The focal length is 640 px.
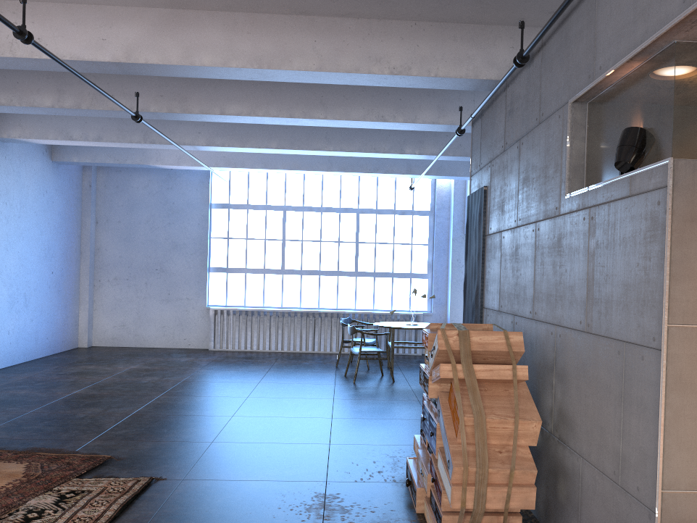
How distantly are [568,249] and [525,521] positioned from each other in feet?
6.06

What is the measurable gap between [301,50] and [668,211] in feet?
13.6

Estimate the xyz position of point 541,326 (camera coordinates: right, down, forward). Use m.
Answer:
(1.31, 0.44, 4.30)

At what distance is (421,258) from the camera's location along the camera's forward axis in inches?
529

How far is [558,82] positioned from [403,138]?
5.70 metres

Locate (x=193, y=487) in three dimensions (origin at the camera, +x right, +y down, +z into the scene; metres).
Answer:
(-1.14, 1.68, 4.75)

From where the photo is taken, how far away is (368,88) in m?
7.79

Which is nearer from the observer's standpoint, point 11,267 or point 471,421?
point 471,421

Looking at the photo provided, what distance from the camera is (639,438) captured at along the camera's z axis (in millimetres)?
2811

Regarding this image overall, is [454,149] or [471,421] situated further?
[454,149]

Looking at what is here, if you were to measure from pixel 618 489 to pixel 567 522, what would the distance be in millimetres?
786

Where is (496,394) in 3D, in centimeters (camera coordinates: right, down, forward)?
(88, 79, 374)

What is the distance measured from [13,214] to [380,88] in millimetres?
6393

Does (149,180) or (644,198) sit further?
(149,180)

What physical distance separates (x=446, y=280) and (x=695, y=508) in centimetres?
1072

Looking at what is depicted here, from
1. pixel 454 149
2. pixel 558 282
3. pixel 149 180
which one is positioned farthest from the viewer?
pixel 149 180

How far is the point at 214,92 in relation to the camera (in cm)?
778

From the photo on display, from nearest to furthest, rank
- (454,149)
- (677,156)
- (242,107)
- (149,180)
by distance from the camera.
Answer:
1. (677,156)
2. (242,107)
3. (454,149)
4. (149,180)

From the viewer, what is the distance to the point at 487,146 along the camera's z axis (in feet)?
20.3

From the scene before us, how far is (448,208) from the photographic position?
13338 mm

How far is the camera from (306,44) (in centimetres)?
596

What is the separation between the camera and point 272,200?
1344cm

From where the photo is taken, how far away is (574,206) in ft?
12.3
